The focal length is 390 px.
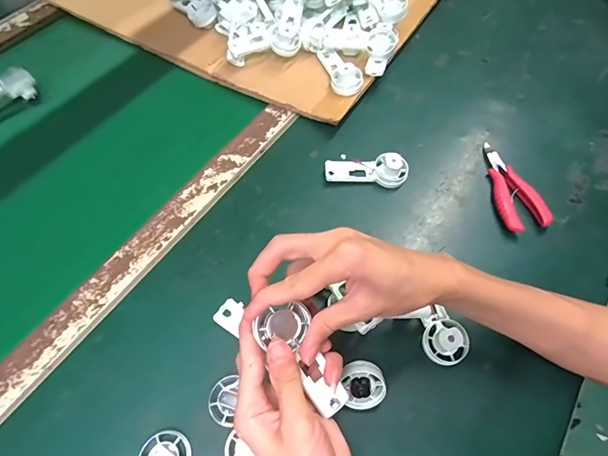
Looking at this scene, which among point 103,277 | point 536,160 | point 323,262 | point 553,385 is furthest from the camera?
point 536,160

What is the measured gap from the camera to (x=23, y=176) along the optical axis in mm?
528

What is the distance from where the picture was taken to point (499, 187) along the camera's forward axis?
43.0 cm

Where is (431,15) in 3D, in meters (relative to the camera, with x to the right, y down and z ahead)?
(0.193, -0.321, 0.580)

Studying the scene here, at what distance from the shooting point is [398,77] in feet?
1.753

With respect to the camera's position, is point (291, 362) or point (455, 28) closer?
point (291, 362)

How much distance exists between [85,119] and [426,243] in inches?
18.97

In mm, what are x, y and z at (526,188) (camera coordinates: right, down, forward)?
(249, -44, 420)

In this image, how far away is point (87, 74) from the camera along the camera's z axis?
0.578 meters

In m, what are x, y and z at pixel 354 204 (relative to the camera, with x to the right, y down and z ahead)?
(0.057, -0.026, 0.438)

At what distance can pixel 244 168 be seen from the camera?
46.3 cm

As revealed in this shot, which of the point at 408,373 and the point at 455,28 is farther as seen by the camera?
the point at 455,28

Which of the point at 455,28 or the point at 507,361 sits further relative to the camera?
the point at 455,28

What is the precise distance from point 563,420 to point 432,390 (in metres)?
0.112

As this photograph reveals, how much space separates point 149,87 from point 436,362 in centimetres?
51.4

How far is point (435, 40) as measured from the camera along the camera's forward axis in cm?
56.3

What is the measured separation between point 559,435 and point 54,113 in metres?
0.685

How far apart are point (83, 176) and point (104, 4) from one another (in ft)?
0.908

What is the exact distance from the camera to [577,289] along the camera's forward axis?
37.6 cm

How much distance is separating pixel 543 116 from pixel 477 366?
0.338 metres

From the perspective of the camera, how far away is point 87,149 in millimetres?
556

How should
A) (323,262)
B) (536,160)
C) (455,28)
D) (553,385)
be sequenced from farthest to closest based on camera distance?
(455,28), (536,160), (553,385), (323,262)

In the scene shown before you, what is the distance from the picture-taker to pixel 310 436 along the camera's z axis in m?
0.247
